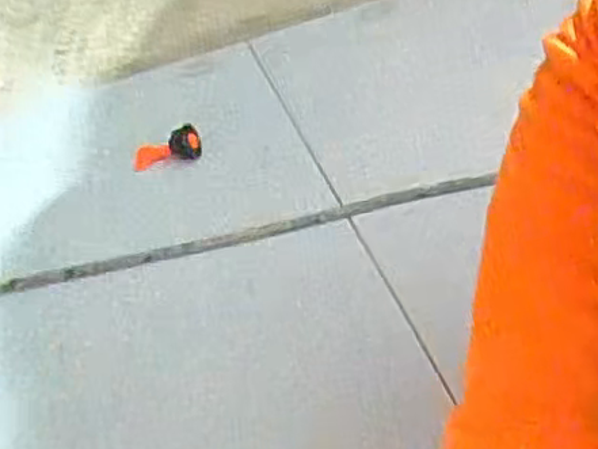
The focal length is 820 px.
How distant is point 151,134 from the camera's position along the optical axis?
0.830 meters

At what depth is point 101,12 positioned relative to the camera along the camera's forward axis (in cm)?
127.7

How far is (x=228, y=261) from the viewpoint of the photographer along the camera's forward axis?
71.3 cm

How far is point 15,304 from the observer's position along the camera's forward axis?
2.300 feet

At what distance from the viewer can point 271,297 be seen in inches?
27.92

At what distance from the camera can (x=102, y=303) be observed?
70.4cm

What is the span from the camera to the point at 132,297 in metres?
0.707

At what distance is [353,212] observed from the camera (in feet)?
2.370

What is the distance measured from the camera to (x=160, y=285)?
27.96 inches
